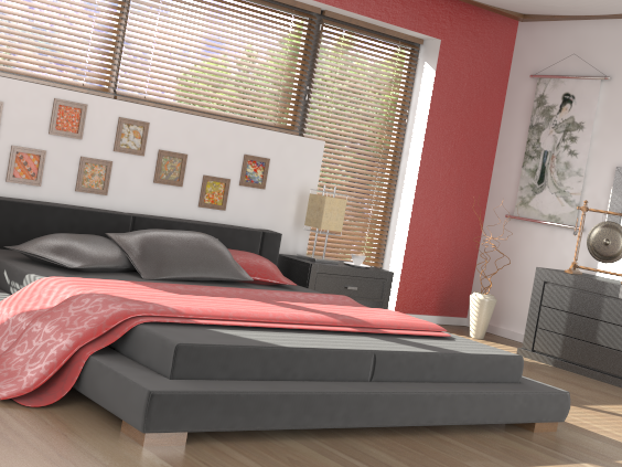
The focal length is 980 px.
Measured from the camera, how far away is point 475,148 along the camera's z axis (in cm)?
759

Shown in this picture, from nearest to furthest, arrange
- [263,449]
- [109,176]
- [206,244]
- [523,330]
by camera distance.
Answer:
1. [263,449]
2. [206,244]
3. [109,176]
4. [523,330]

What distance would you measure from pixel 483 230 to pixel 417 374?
3.86 meters

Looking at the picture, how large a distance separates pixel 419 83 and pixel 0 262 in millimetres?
3775

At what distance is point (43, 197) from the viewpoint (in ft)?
17.6

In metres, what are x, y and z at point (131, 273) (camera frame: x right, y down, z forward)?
(-0.92, 0.20, 4.97)

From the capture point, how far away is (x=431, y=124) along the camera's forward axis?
23.8 feet

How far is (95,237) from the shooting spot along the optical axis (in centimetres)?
496

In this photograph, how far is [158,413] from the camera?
10.2 ft

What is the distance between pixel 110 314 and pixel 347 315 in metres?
1.22

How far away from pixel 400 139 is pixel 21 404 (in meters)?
4.52

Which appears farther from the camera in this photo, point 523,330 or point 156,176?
point 523,330

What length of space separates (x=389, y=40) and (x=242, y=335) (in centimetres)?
394

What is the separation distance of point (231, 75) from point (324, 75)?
83 cm

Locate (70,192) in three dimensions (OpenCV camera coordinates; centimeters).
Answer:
(-136, -23, 545)

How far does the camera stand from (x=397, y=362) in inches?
156

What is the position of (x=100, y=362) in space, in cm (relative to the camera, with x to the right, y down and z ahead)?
(-73, 45, 338)

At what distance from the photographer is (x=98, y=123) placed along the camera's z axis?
18.0 feet

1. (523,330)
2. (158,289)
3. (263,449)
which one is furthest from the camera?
(523,330)

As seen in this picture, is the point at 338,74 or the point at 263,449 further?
the point at 338,74

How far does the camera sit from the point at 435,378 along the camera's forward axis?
4.13 metres

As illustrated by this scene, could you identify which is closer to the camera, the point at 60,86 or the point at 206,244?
the point at 206,244

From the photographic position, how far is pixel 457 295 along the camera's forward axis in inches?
303
